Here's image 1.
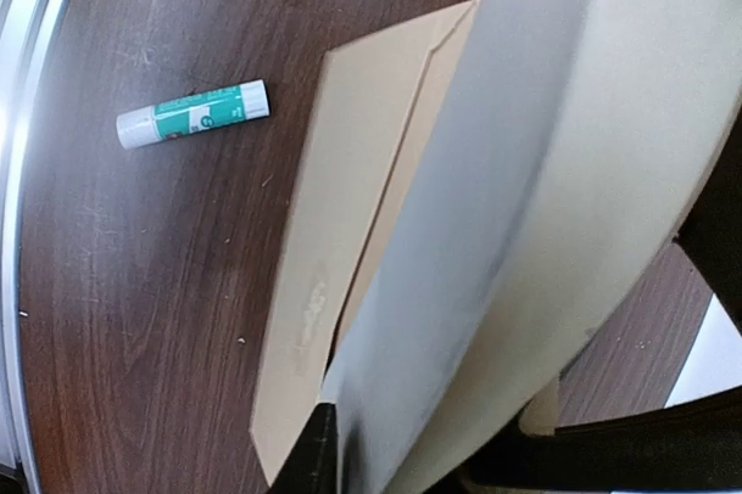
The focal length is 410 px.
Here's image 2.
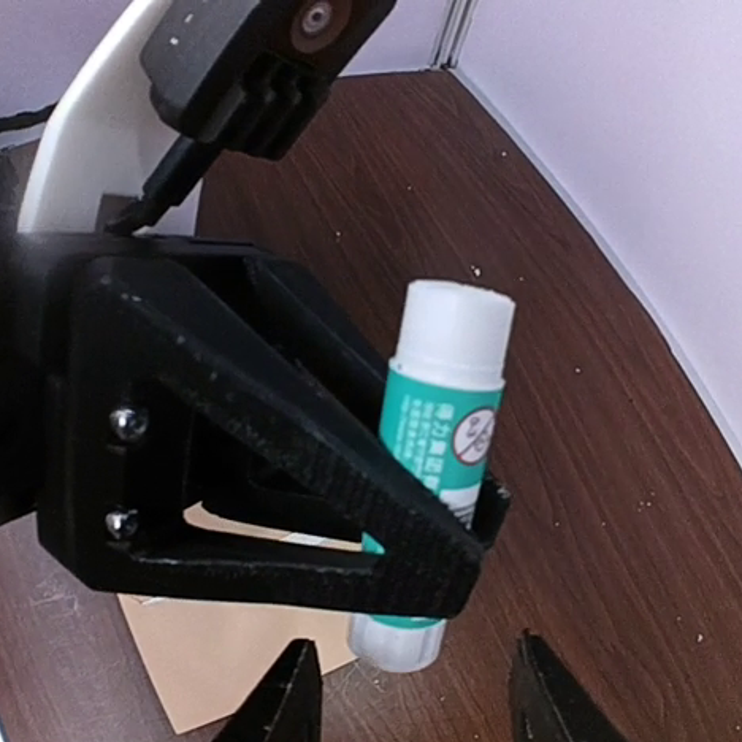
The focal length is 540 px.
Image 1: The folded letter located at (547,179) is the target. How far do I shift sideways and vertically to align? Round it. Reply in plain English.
Roughly 2 cm right and 7 cm up.
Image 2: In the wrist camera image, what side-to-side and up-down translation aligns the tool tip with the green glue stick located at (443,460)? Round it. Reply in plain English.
That's 0 cm right and 4 cm up.
